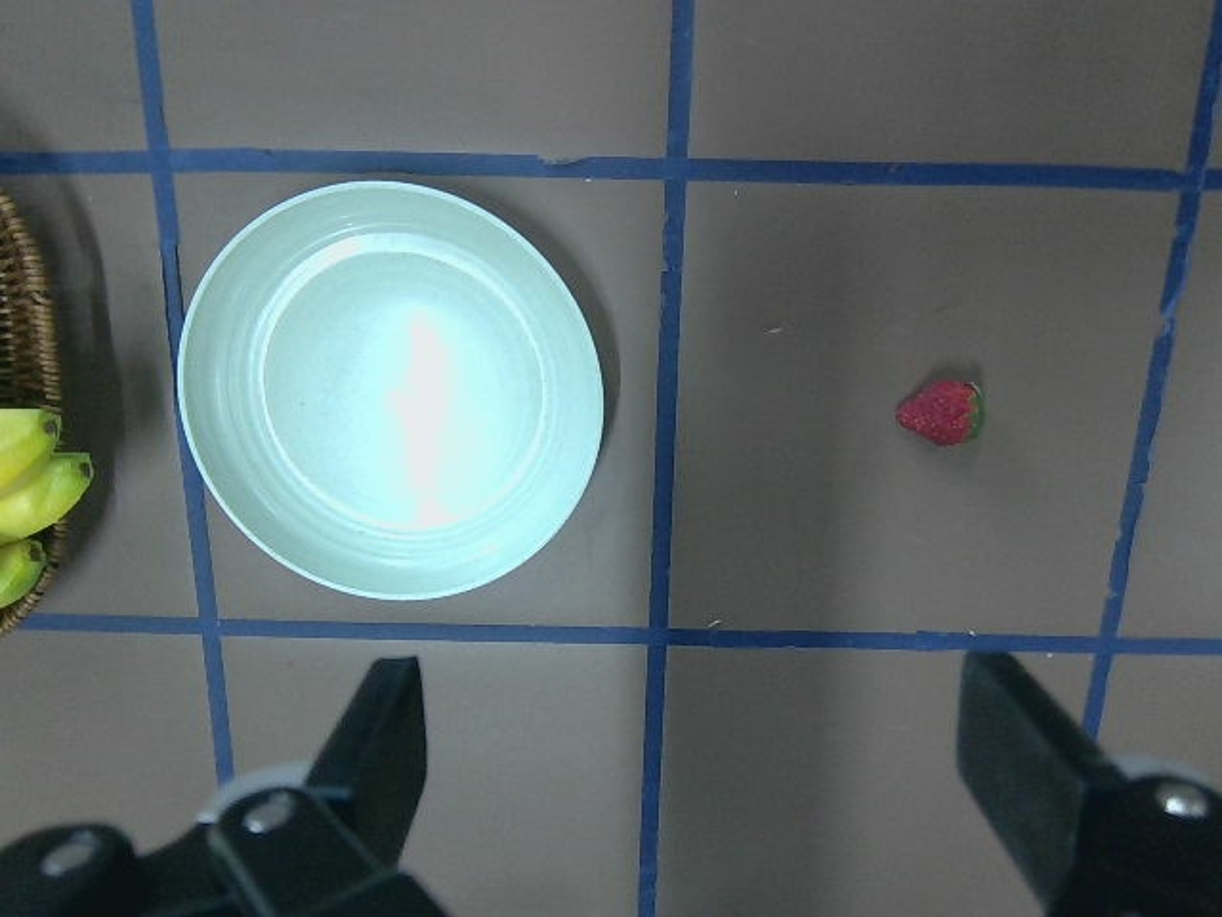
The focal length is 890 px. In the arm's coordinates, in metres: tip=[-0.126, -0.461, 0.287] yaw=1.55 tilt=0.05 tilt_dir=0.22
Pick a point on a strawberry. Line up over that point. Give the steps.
Strawberry: at (944, 411)
Spot straight below the gripper: (656, 389)
Gap right in the image: about 0.132 m
Gap up in the image: about -0.008 m
Image right, in the arm's axes = (cos(yaw), sin(yaw)) = (cos(1.55), sin(1.55)) = (0.021, 1.000)
Image up, in the arm's axes = (-sin(yaw), cos(yaw)) = (-1.000, 0.021)
Move = gap right * image right + gap up * image up = 0.132 * (0.021, 1.000) + (-0.008) * (-1.000, 0.021) = (0.011, 0.132) m
Target = tip + move = (-0.126, -0.461) + (0.011, 0.132) = (-0.115, -0.329) m
Length of the move = sqrt(0.011^2 + 0.132^2) = 0.132 m
Already lined up (within 0.02 m)? 0.132 >= 0.02, so no
